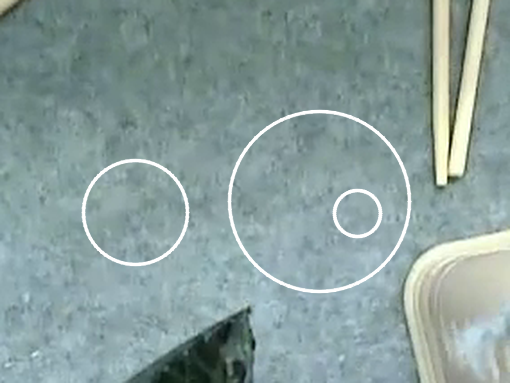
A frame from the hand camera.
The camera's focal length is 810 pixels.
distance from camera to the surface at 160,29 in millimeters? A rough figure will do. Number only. 278
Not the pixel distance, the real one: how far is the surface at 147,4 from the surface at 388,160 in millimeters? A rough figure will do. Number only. 97
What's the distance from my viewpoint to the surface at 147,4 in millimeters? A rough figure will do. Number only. 279
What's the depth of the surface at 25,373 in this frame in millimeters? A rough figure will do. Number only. 271
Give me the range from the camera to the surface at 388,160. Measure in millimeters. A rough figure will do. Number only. 273
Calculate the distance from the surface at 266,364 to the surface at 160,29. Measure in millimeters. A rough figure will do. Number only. 118
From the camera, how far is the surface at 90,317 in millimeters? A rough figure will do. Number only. 272
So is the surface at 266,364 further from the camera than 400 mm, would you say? No.
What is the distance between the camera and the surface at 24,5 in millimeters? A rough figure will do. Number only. 280
